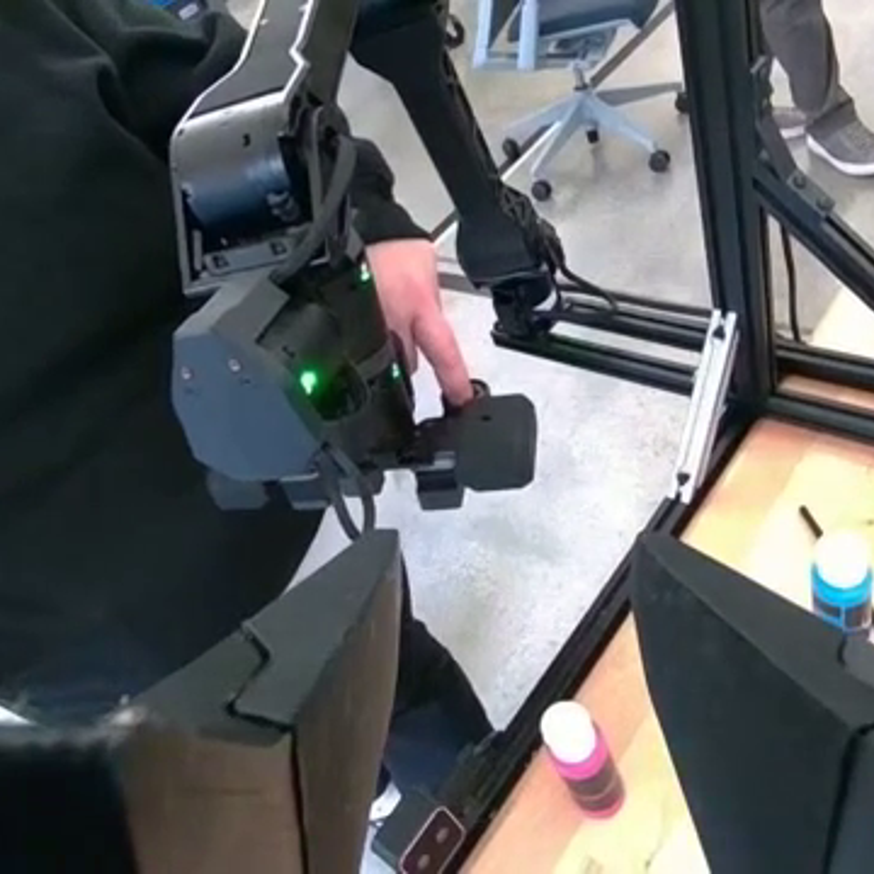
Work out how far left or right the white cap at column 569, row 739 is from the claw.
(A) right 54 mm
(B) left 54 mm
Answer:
A
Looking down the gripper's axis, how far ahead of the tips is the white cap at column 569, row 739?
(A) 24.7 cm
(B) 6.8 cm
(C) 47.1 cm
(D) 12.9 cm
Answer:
A
